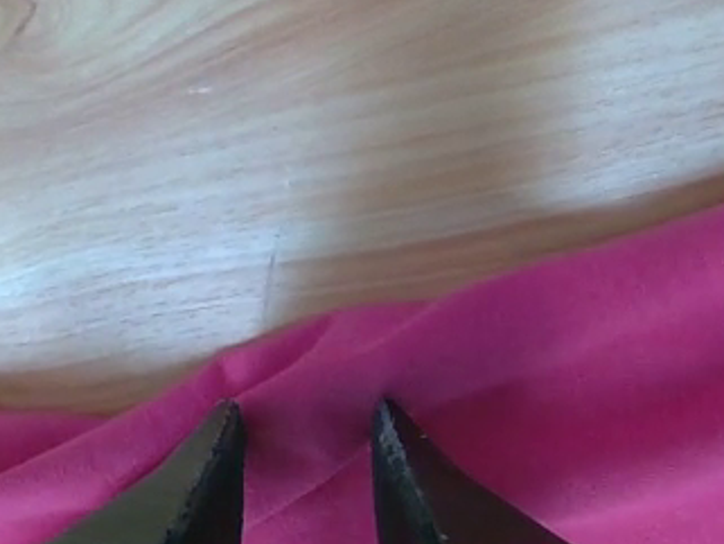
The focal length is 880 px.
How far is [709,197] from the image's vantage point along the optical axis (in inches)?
5.29

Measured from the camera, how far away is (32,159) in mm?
146

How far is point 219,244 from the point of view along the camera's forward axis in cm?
14.7

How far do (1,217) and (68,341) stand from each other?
0.025 metres

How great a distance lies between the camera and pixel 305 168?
0.141 metres

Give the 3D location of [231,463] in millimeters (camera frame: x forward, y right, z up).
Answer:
(121, -18, -27)

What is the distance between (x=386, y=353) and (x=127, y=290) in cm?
4.7

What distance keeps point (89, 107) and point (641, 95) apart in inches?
3.38

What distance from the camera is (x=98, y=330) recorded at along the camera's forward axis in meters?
0.156

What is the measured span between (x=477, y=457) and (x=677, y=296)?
1.65 inches

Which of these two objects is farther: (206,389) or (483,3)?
(206,389)

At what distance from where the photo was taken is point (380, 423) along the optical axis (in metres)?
0.137

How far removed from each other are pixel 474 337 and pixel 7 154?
0.084 metres

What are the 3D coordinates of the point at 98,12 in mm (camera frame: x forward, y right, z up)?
(136, -41, 40)

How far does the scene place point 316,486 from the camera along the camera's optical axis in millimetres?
157

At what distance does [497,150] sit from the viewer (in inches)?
5.35

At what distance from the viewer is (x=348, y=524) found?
0.160m

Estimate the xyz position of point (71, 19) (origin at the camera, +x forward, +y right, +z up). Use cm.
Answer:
(13.7, -4.6, 4.0)

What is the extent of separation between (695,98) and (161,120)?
8.1 centimetres
